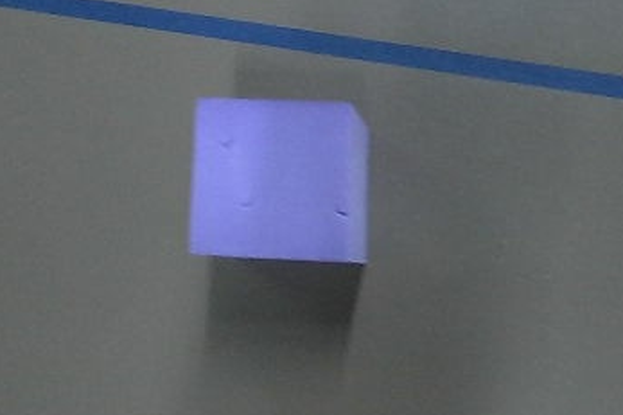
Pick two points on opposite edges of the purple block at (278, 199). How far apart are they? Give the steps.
Real size ≈ 6.0 cm
Edges: (277, 257), (282, 101)
Size in the image = √((282 - 277)² + (257 - 101)²) = 156 px
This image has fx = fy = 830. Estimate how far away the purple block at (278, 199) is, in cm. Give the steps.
Distance from the camera = focal length × real size / size in the image = 830 × 6.0 / 156 = 31.9 cm
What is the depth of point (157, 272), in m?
0.378
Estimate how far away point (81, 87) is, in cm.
39.1
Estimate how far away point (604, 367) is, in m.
0.359
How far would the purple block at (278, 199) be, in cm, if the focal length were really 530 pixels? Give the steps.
Distance from the camera = focal length × real size / size in the image = 530 × 6.0 / 156 = 20.4 cm
